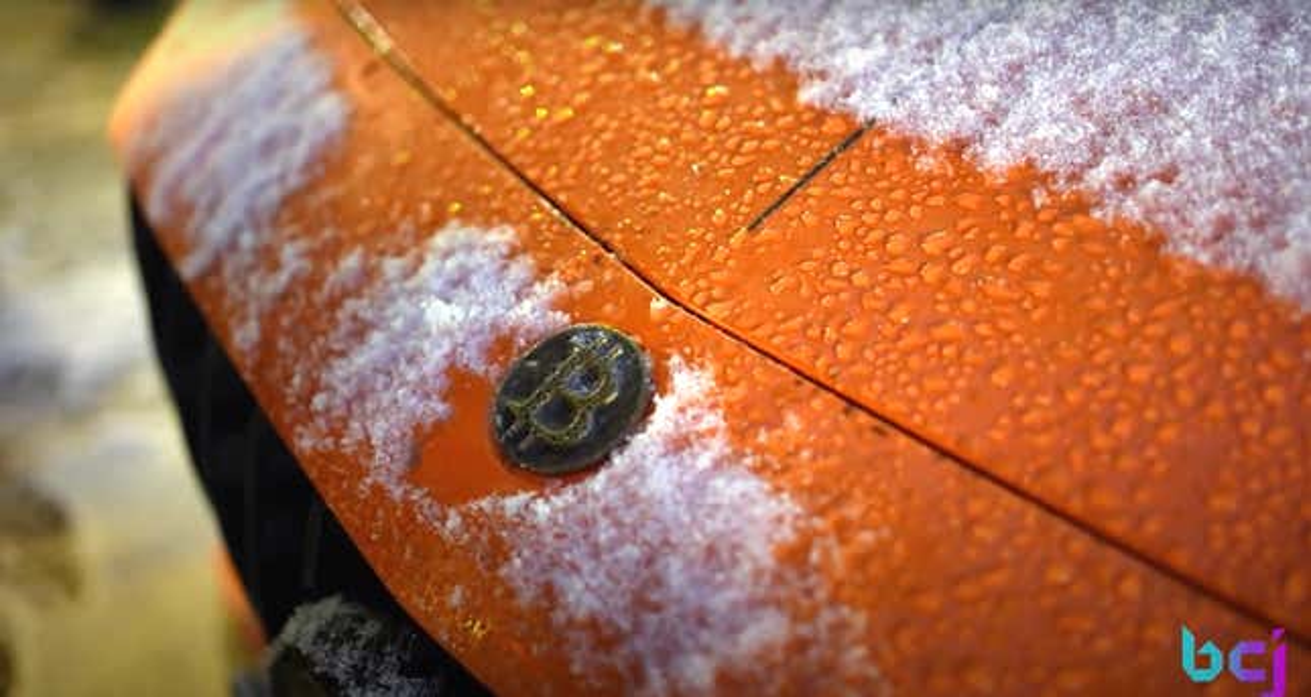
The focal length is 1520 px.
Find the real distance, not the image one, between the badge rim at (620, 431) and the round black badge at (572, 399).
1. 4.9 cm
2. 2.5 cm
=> 2.
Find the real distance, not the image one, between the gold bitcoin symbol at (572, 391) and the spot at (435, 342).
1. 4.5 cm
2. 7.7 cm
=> 2.
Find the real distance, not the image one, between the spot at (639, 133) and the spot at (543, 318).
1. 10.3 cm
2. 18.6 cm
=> 1.
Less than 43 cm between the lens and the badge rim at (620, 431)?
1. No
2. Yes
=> 1.
